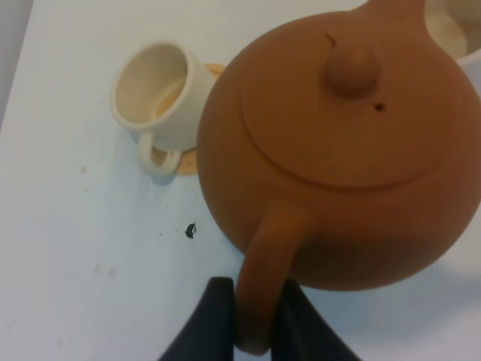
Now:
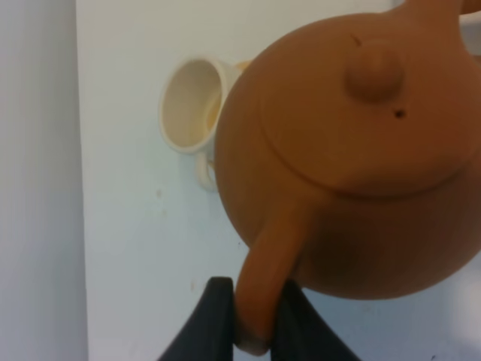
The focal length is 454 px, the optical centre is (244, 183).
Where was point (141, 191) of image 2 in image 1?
[65, 163]
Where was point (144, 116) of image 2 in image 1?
[89, 89]
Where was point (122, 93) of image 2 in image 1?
[70, 61]
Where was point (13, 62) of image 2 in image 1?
out of view
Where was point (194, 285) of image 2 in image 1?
[100, 268]
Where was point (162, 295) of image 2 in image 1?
[61, 273]
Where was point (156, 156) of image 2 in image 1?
[92, 131]
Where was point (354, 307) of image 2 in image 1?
hidden
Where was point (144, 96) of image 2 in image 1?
[95, 70]
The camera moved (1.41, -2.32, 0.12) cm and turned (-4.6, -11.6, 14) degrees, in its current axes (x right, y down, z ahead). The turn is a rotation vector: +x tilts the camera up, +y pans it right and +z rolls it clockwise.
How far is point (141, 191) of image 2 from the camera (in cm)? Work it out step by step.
Same point in image 1: (65, 163)
Lens distortion: small
Corrected for the turn = (65, 163) rotated by (4.6, 11.6, -14) degrees = (160, 160)
Parallax in y = 160 - 191 = -31 px
Pixels from centre = 160 - 183 = -23 px
Depth = (focal length * move down - pixels from centre * move ahead) / parallax = (454 * (-2.32) - (-23) * 0.12) / (-31) = (-1053.28 - (-2.76)) / (-31) = -1050.52 / (-31) = 33.9 cm
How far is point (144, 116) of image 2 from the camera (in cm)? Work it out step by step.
Same point in image 1: (89, 89)
Lens distortion: small
Corrected for the turn = (89, 89) rotated by (4.6, 11.6, -14) degrees = (162, 85)
Parallax in y = 85 - 116 = -31 px
Pixels from centre = 85 - 183 = -98 px
Depth = (focal length * move down - pixels from centre * move ahead) / parallax = (454 * (-2.32) - (-98) * 0.12) / (-31) = (-1053.28 - (-11.76)) / (-31) = -1041.52 / (-31) = 33.6 cm
